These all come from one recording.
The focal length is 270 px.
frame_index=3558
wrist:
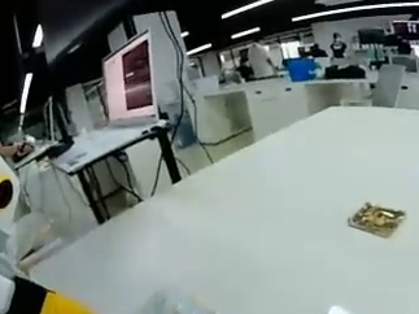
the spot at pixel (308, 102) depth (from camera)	2.50 m
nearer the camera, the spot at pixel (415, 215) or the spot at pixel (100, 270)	The spot at pixel (415, 215)
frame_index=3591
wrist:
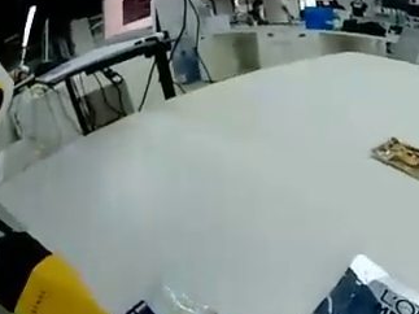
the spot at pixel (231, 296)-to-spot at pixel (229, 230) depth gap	0.05 m
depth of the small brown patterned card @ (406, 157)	0.23 m
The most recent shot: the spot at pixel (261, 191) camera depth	0.22 m
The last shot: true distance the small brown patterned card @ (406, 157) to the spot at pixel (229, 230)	0.20 m
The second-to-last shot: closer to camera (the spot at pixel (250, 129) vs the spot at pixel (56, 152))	The spot at pixel (56, 152)
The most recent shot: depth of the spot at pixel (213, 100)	0.48 m
